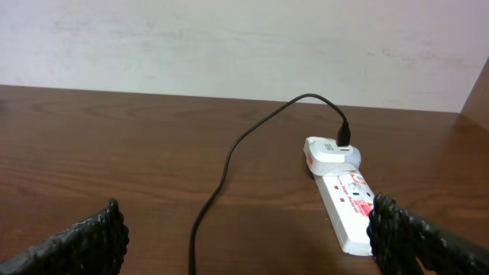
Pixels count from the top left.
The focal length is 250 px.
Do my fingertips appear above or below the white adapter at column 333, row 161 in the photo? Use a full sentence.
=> In the photo, the fingertips are below the white adapter at column 333, row 161.
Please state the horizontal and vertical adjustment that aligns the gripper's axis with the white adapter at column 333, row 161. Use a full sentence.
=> The sideways and vertical offset from the gripper's axis to the white adapter at column 333, row 161 is 12.0 centimetres right and 9.6 centimetres down.
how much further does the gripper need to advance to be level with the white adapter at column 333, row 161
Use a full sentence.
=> The axial distance from the jaws to the white adapter at column 333, row 161 is 21.5 centimetres.
